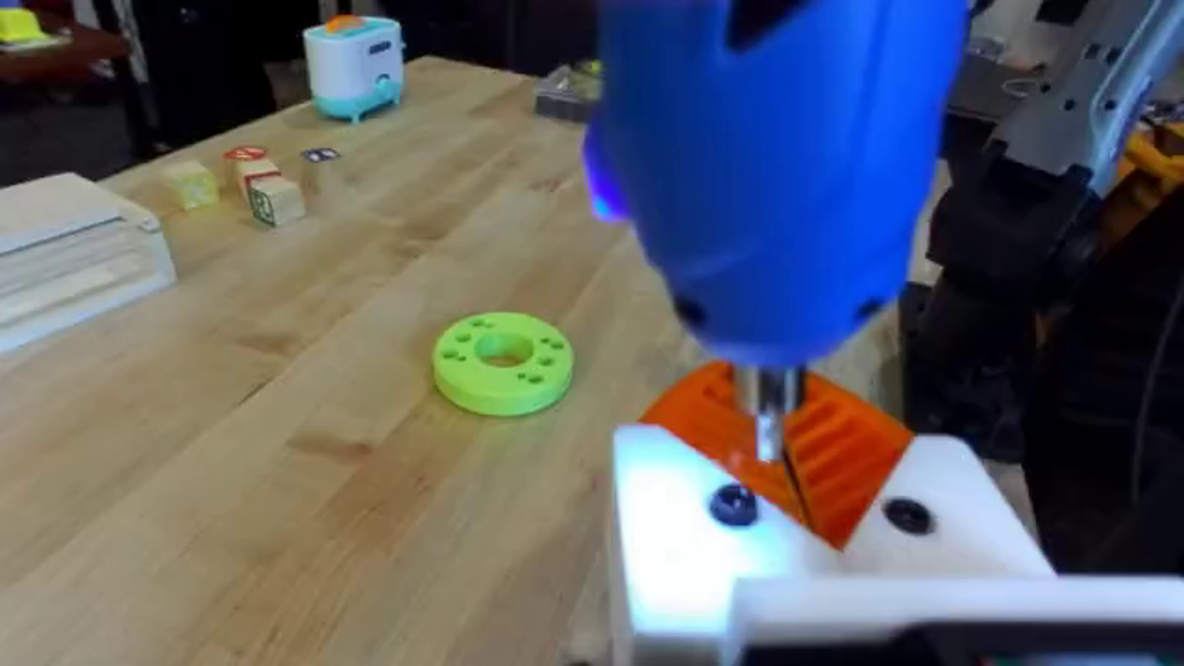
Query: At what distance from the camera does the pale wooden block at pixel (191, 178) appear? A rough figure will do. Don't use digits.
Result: Five hundred sixty-seven millimetres.
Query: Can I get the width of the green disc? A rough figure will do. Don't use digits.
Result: Eighty-six millimetres.
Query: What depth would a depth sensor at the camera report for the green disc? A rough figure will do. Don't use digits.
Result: Four hundred forty-eight millimetres.
